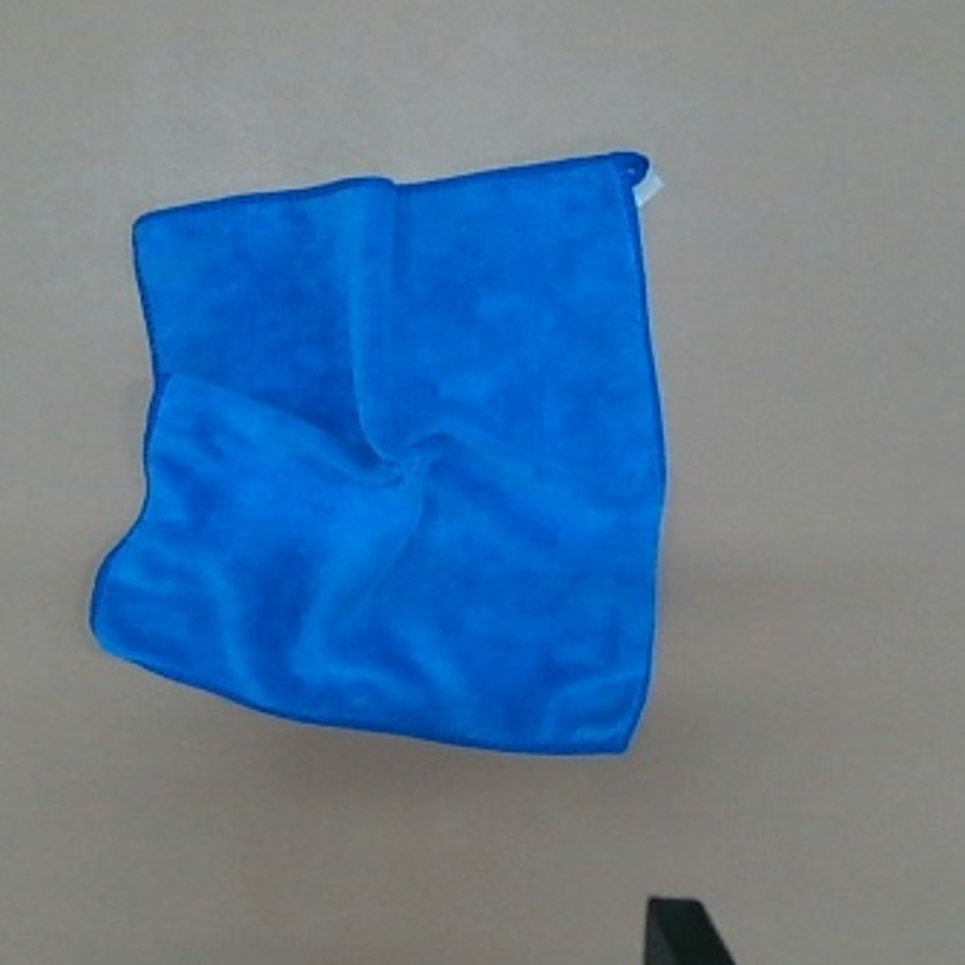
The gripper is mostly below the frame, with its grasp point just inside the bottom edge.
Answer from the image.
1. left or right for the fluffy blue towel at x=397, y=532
Right, no doubt.
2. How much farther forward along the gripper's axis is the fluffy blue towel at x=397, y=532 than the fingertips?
About 0.380 m.
